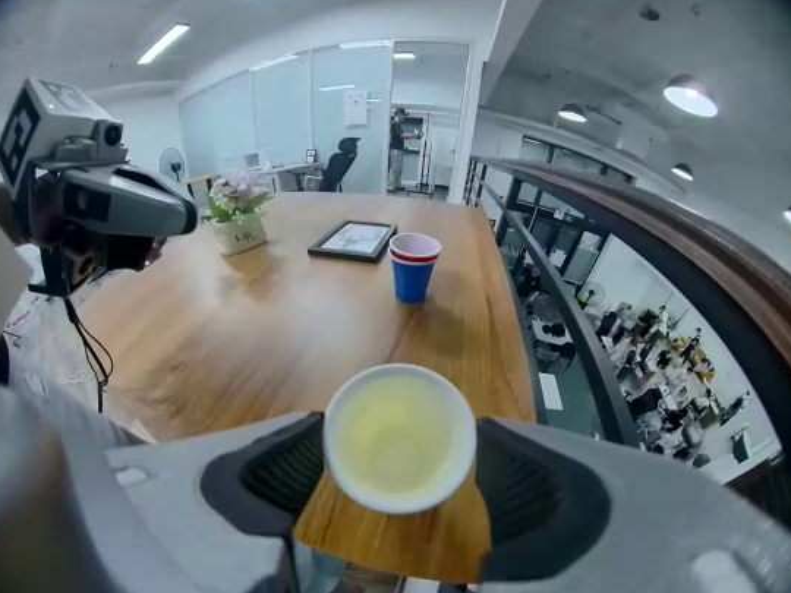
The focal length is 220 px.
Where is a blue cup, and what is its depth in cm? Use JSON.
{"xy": [412, 280], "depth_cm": 31.4}
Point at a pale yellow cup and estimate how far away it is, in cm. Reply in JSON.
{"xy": [400, 442], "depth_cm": 9.9}
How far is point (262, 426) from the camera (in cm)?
6.8
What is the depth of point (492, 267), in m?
0.46
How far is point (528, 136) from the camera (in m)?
4.07
